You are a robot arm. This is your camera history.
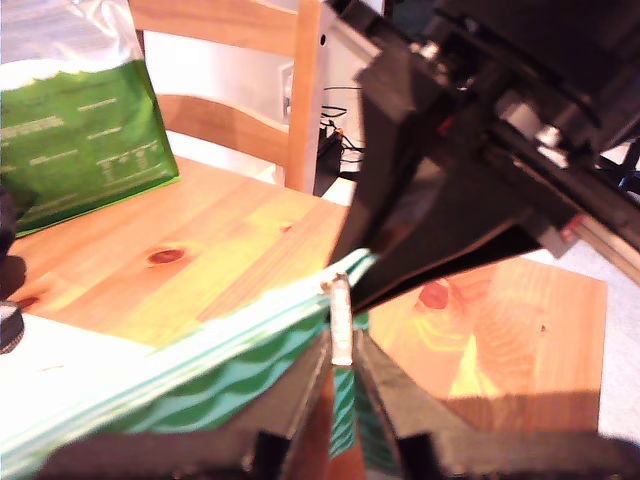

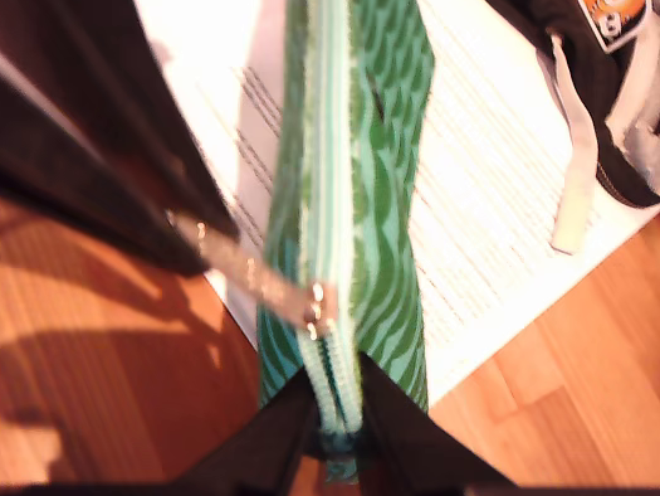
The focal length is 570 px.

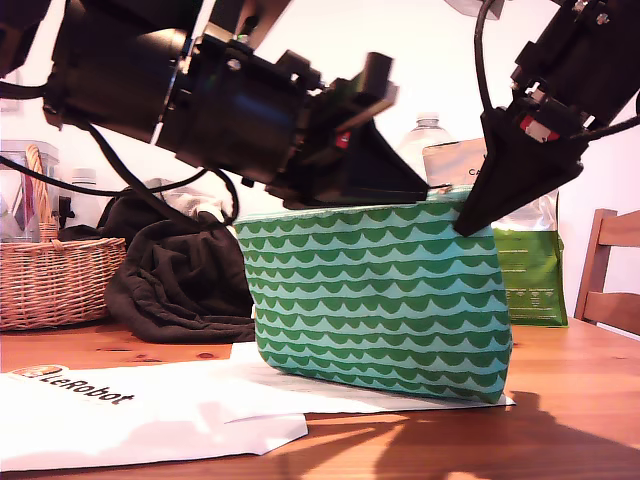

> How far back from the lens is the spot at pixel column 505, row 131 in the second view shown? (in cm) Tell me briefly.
Close to 32.1 cm.
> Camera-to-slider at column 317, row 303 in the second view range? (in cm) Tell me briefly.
Somewhere near 10.8 cm.
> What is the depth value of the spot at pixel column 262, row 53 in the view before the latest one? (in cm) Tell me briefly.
That's 30.0 cm.
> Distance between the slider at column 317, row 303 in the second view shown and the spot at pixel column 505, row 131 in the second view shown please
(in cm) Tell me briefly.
The distance is about 24.8 cm.
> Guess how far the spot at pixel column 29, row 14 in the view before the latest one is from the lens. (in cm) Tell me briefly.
9.7 cm or so.
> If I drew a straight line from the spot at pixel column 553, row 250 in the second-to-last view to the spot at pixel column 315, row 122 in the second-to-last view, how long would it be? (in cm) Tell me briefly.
~22.1 cm
